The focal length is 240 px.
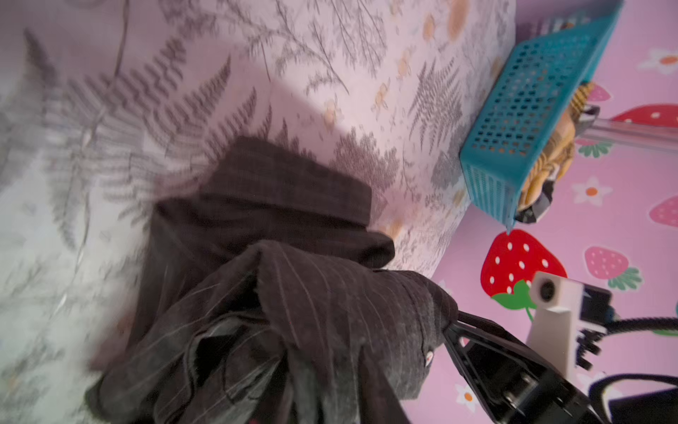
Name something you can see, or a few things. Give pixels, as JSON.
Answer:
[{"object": "shirt", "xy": [330, 293]}, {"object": "turquoise mesh basket", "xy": [531, 92]}]

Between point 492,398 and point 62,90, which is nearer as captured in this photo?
point 62,90

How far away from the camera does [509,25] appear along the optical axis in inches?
13.39

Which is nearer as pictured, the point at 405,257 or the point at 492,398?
the point at 492,398

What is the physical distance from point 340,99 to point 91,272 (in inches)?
6.95

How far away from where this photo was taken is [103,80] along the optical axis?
92mm

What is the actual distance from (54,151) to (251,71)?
0.09 meters

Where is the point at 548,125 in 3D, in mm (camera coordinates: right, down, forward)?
(285, -117, 308)

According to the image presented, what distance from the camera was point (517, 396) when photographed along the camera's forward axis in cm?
18.0

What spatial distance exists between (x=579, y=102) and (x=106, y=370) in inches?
26.87

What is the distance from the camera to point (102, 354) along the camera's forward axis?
132mm

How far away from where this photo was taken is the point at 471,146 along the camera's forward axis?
385mm

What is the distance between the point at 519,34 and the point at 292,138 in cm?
44.6

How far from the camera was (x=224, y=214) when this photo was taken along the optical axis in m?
0.14

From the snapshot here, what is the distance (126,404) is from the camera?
125 mm

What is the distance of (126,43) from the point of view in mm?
93

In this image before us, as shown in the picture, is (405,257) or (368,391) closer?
(368,391)

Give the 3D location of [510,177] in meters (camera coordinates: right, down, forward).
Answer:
(0.252, -0.057, 0.332)
